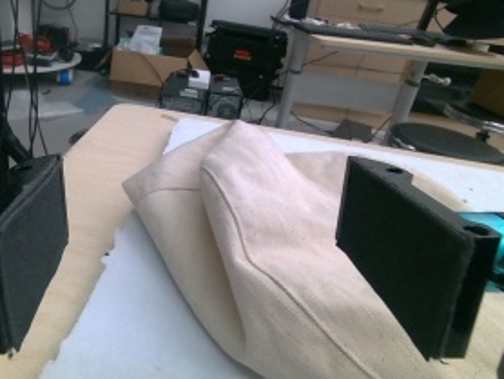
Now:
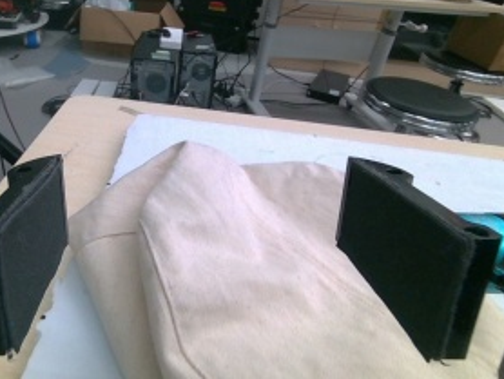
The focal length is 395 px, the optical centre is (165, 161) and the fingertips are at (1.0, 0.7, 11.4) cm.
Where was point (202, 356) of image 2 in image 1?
[266, 263]
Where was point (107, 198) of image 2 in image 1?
[166, 160]
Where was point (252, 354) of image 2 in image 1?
[310, 270]
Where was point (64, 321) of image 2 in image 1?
[126, 258]
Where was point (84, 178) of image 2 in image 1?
[132, 164]
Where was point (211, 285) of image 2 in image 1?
[270, 213]
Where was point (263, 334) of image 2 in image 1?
[318, 261]
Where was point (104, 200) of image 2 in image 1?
[163, 162]
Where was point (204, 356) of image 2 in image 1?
[268, 263]
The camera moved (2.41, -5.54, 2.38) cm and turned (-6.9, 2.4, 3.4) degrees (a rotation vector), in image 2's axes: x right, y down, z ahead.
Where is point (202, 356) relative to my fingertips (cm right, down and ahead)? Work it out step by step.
Same point in image 1: (266, 263)
Lens distortion: small
Without the rotation = (266, 263) rotated by (6.9, -2.4, -3.4) degrees = (251, 207)
Shift in y = 207 - 356 = -149 px
Pixels from centre = 207 - 161 = 46 px
Depth = (focal length × move down - pixels from centre × move ahead) / shift = (395 × (-5.54) - 46 × 2.38) / (-149) = (-2188.3 - 109.48) / (-149) = -2297.78 / (-149) = 15.4 cm
Right of the camera = (x - centre x) × depth / focal length = (202 - 165) × 15.4 / 395 = 1.4 cm
Down from the camera = (y - centre y) × depth / focal length = (356 - 161) × 15.4 / 395 = 7.6 cm
From the fingertips = (right, down, depth) - fingertips = (1.4, 7.6, 15.4) - (1.0, 0.7, 11.4) = (0.4, 6.9, 4.0) cm
Between the fingers? no
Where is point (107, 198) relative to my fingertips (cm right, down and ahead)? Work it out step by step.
Same point in image 1: (166, 160)
Lens distortion: small
Without the rotation = (166, 160) rotated by (6.9, -2.4, -3.4) degrees = (148, 113)
Shift in y = 113 - 198 = -85 px
Pixels from centre = 113 - 161 = -48 px
Depth = (focal length × move down - pixels from centre × move ahead) / shift = (395 × (-5.54) - (-48) × 2.38) / (-85) = (-2188.3 - (-114.24)) / (-85) = -2074.06 / (-85) = 24.4 cm
Right of the camera = (x - centre x) × depth / focal length = (107 - 165) × 24.4 / 395 = -3.6 cm
Down from the camera = (y - centre y) × depth / focal length = (198 - 161) × 24.4 / 395 = 2.3 cm
From the fingertips = (right, down, depth) - fingertips = (-3.6, 2.3, 24.4) - (1.0, 0.7, 11.4) = (-4.6, 1.6, 13.0) cm
Between the fingers? no
